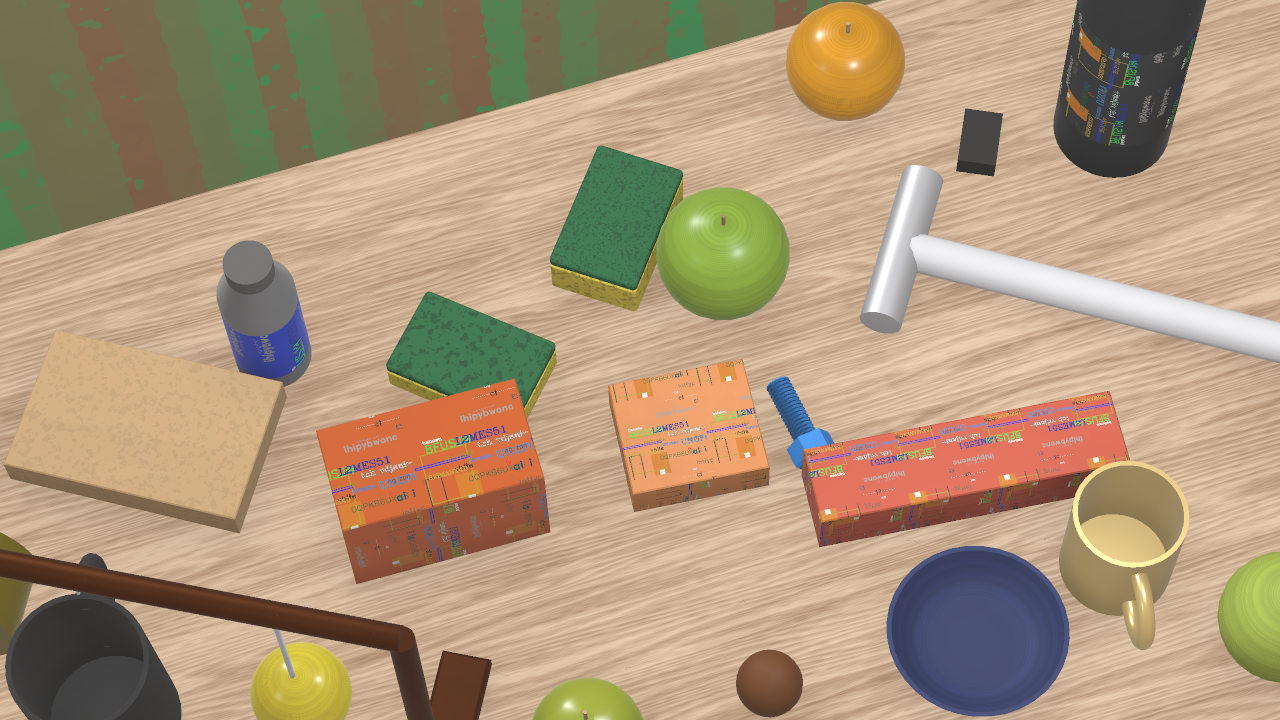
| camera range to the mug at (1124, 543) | 1.9 metres |
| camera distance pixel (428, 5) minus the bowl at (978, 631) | 0.4 metres |
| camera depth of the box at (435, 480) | 1.8 metres |
